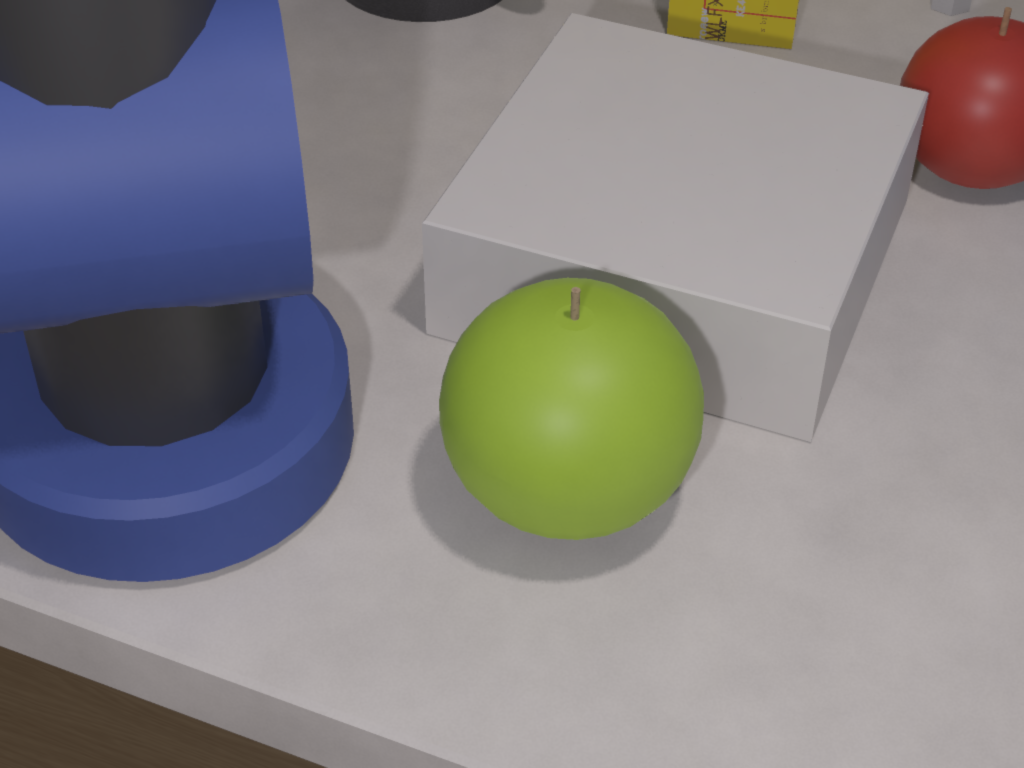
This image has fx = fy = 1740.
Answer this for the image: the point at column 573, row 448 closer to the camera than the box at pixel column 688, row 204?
yep
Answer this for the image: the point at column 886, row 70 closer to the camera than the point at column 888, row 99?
nope
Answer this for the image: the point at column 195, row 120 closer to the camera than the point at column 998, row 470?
yep
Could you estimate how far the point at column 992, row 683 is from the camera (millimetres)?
About 487 mm.
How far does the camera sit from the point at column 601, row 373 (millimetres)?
Depth: 479 mm.
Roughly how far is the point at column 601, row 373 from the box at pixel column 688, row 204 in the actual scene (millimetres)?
Somewhere around 105 mm.
